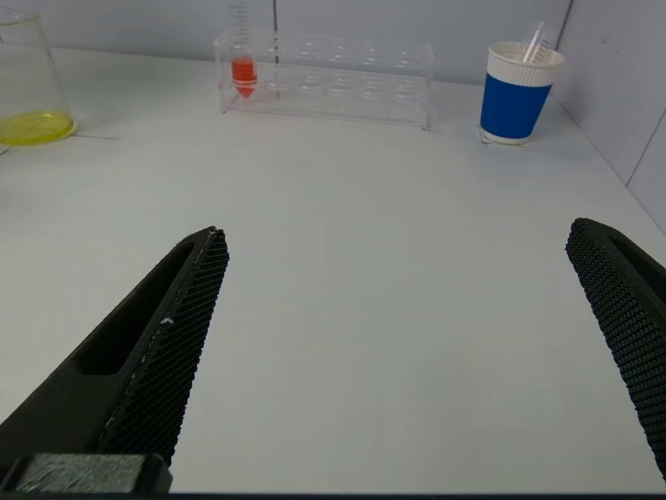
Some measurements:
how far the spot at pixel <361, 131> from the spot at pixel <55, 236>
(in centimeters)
Around 30.8 cm.
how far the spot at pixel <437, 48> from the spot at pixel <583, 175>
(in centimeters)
Around 30.4 cm.
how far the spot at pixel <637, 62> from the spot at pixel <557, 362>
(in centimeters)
Around 34.6 cm.
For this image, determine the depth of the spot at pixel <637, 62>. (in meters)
It's roughly 0.427 m from the lens.
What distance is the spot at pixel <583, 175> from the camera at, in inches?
I'd say 17.6 in.
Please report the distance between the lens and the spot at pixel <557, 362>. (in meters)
The depth is 0.259 m.
